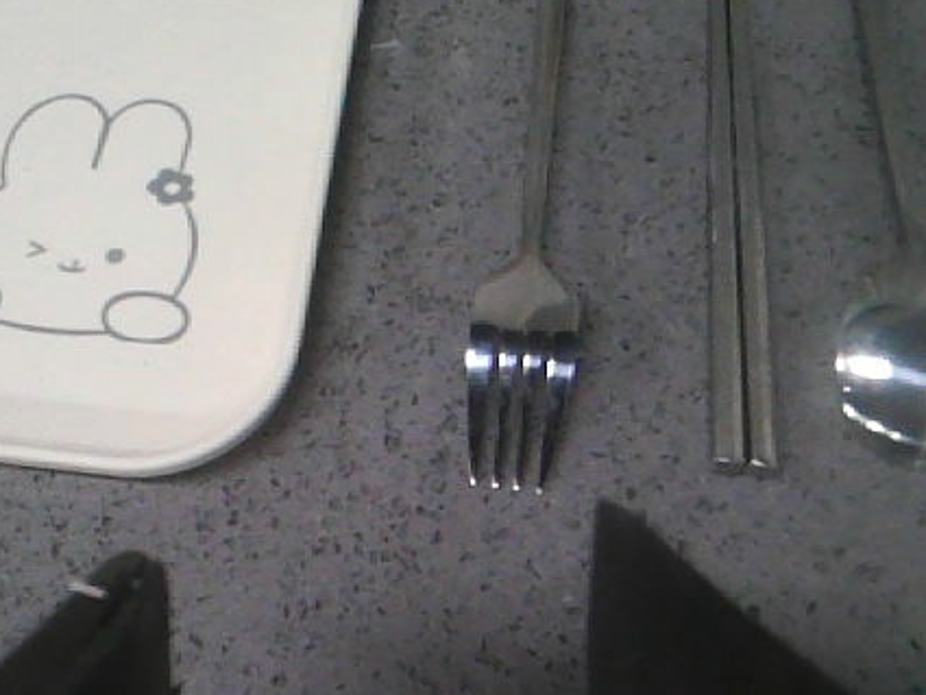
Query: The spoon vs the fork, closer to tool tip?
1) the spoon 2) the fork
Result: 2)
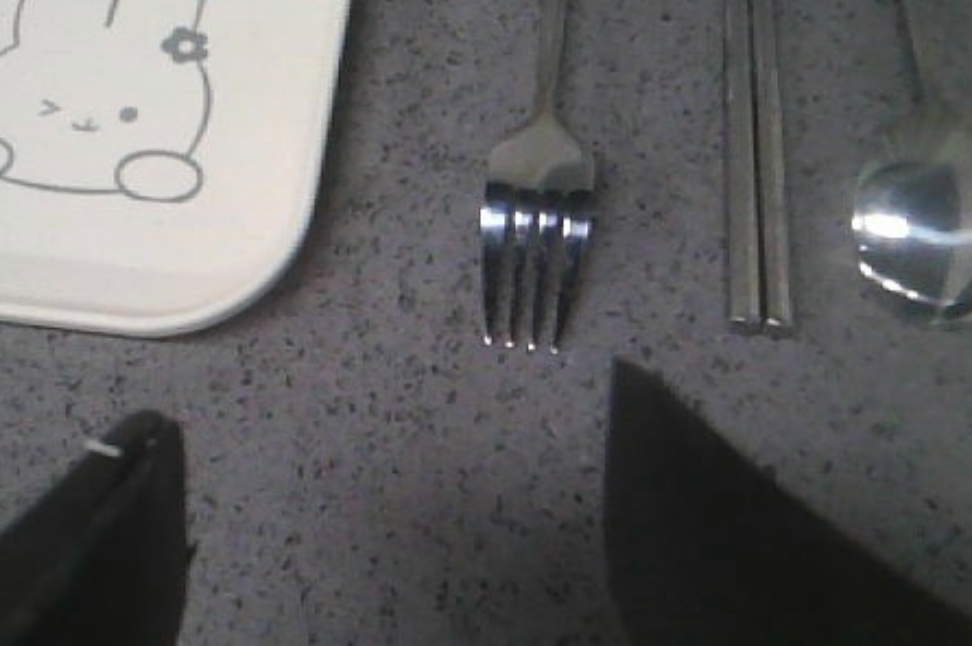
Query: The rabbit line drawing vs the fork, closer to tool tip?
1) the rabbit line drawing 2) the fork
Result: 2)
